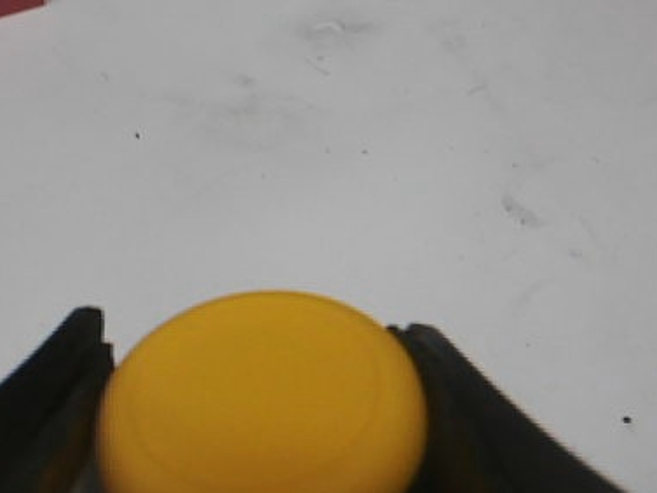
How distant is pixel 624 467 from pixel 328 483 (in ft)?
0.699

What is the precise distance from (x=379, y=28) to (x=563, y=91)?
76 mm

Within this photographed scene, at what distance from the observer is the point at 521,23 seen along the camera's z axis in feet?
1.151

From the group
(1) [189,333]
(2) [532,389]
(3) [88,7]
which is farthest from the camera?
(3) [88,7]

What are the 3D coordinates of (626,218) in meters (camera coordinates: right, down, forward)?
(0.105, -0.010, 0.314)

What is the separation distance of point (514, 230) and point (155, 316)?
12.9 centimetres

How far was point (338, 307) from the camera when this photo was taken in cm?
10.7

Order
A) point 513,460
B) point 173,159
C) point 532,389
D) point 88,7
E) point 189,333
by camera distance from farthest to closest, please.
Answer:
1. point 88,7
2. point 173,159
3. point 532,389
4. point 189,333
5. point 513,460

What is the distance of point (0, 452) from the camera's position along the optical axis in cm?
7.9

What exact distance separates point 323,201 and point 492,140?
0.228 ft

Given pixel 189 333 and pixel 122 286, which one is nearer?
pixel 189 333

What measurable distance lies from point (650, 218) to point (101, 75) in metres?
0.212

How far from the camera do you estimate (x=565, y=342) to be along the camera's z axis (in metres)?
0.292

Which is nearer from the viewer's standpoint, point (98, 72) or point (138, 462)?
point (138, 462)

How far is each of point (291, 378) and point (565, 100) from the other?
266 millimetres

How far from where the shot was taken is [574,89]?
1.109ft

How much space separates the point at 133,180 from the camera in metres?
0.311

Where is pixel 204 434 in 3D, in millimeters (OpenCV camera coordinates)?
(-13, 20, 91)

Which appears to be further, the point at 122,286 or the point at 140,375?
the point at 122,286

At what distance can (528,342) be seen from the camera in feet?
0.956

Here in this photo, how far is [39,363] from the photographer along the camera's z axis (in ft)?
0.321

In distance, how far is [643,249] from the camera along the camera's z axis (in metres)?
0.309

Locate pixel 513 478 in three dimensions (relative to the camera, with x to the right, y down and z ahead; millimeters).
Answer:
(16, 20, 80)
